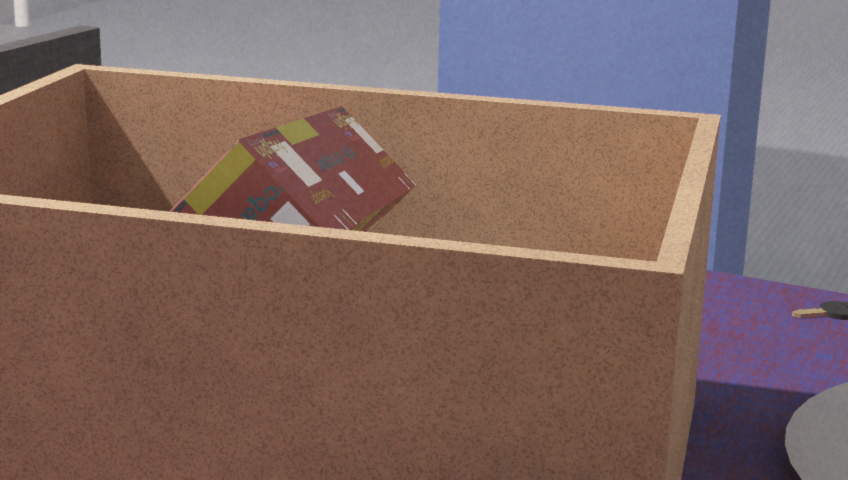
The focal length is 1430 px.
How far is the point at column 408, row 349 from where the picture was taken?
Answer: 0.569 metres.
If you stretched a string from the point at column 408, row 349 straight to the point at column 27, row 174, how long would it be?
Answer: 0.318 metres.
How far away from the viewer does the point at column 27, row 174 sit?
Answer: 0.791 metres.
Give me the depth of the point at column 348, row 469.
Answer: 0.593 metres.
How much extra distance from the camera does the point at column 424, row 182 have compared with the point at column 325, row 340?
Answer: 0.236 metres.
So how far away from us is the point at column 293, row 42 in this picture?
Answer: 5.043 metres.
